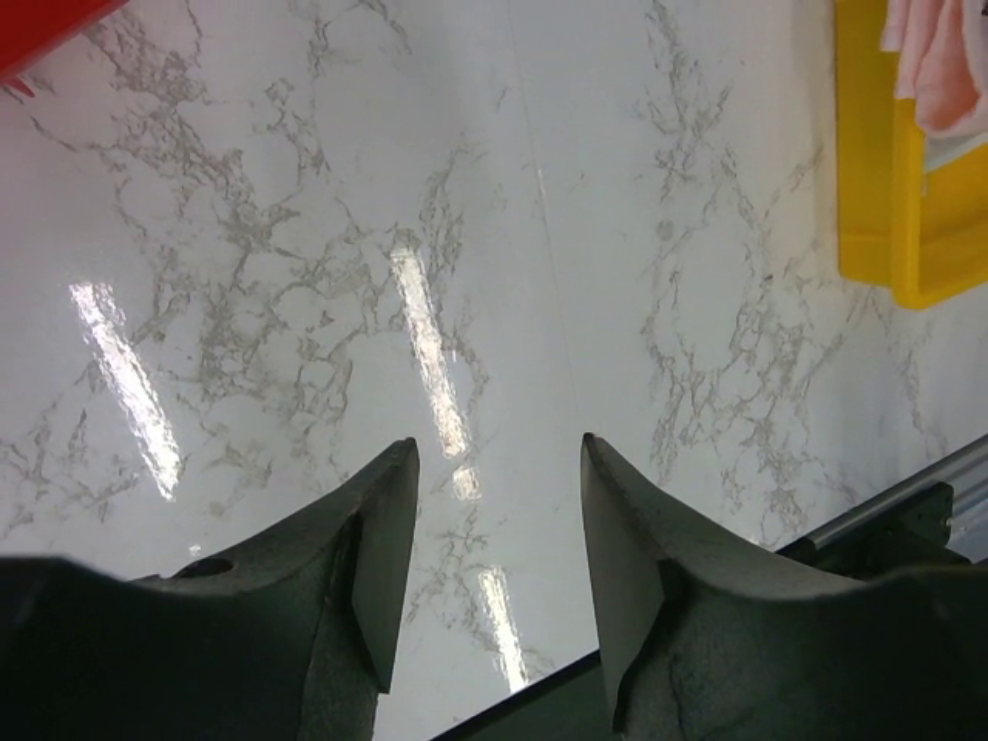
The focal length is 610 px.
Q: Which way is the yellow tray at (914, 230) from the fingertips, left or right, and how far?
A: 25.9 centimetres right
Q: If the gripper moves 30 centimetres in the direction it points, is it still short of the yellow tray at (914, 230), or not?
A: No
